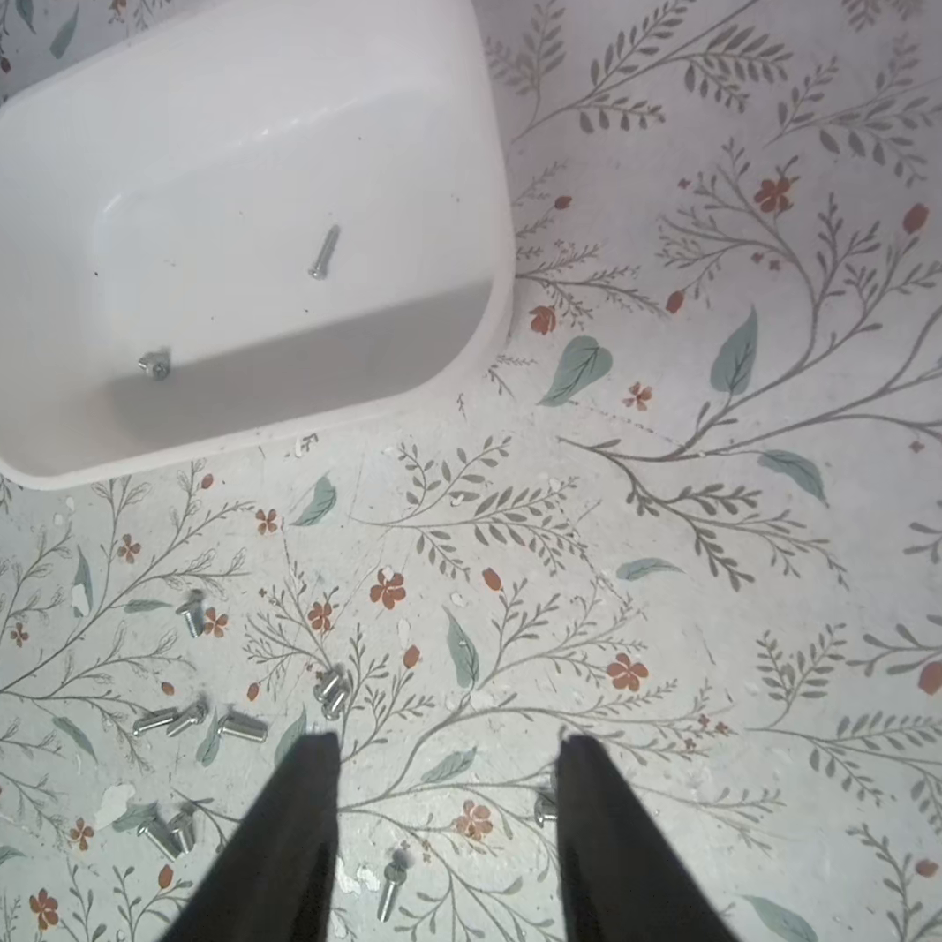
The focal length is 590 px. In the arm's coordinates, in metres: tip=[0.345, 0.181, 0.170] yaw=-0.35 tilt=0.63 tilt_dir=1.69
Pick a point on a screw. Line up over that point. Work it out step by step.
Screw: at (395, 870)
Where the gripper would land: (567, 600)
Error right in the image ~ -0.076 m
Error up in the image ~ -0.113 m
Image right, in the arm's axes = (cos(yaw), sin(yaw)) = (cos(-0.35), sin(-0.35)) = (0.939, -0.343)
Image up, in the arm's axes = (-sin(yaw), cos(yaw)) = (0.343, 0.939)
Move = error right * image right + error up * image up = -0.076 * (0.939, -0.343) + (-0.113) * (0.343, 0.939) = (-0.110, -0.080) m
Goal = tip + move = (0.345, 0.181) + (-0.110, -0.080) = (0.235, 0.101) m
Length of the move = sqrt((-0.110)**2 + (-0.080)**2) = 0.136 m
Lined up to begin with (within 0.02 m)? 0.136 >= 0.02, so no
